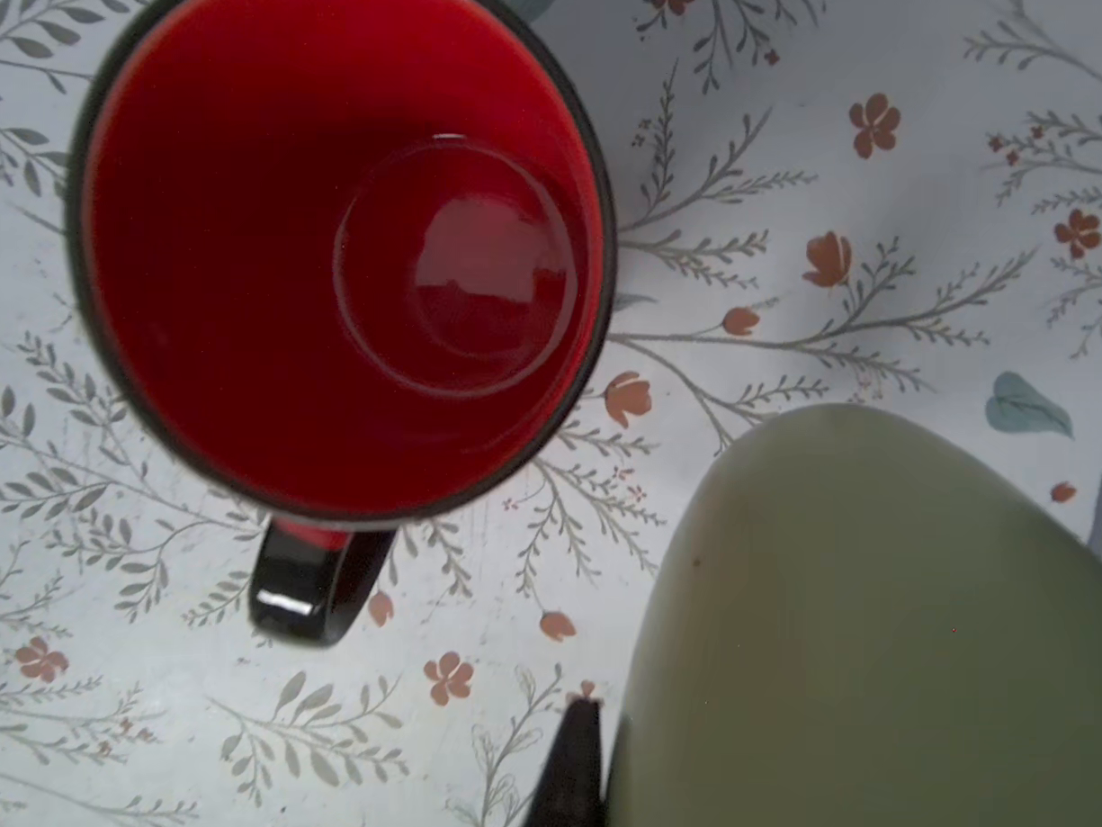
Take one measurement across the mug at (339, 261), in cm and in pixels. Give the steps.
Actual size ~ 8.8 cm
Endpoints: (121, 389), (586, 119)
Size in pixels = sqrt((586 - 121)**2 + (389 - 119)**2) = 538 px
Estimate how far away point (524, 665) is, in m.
0.201
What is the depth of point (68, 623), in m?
0.191
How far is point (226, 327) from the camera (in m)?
0.125
